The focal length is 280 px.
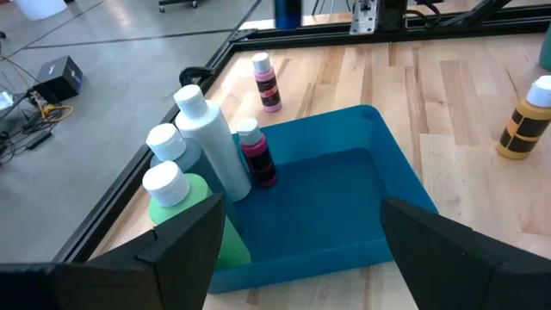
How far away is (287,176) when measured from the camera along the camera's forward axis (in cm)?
39.0

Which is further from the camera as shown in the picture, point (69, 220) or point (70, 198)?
point (70, 198)

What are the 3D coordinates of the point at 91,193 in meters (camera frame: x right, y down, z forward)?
(-1.198, 0.231, 1.777)

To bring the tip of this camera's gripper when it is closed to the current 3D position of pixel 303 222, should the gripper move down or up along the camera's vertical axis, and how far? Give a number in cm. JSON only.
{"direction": "down", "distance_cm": 5.9}

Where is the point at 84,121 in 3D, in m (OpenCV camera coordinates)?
(-1.672, -0.308, 2.390)

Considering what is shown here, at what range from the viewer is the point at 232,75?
0.622m

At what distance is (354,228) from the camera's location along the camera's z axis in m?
0.318

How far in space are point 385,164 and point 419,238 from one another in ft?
0.904

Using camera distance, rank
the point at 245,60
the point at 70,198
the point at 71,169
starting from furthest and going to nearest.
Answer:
the point at 71,169, the point at 70,198, the point at 245,60

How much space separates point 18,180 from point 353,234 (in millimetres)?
2617

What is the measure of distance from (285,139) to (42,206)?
2.106 meters

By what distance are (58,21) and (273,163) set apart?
19.265 ft

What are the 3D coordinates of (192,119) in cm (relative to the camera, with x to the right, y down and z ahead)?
(-8.7, -3.9, 28.2)

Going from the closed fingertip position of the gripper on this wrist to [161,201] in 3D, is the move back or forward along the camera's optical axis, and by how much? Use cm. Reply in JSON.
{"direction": "forward", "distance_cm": 9.4}

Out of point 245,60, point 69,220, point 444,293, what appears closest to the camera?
point 444,293

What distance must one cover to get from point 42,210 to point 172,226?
7.411ft

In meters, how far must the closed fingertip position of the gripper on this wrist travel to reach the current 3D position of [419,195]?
0.201

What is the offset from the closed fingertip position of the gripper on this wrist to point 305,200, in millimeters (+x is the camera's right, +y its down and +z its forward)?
(25, 36, 249)

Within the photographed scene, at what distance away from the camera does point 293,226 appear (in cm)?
33.6

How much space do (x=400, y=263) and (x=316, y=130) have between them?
0.960ft

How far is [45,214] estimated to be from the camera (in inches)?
67.94

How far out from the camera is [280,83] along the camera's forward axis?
0.560 m

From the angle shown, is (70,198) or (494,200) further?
(70,198)

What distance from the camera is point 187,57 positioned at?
2.865m

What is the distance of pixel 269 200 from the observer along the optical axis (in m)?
0.369

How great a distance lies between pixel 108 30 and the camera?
3.943 meters

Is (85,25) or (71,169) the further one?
(85,25)
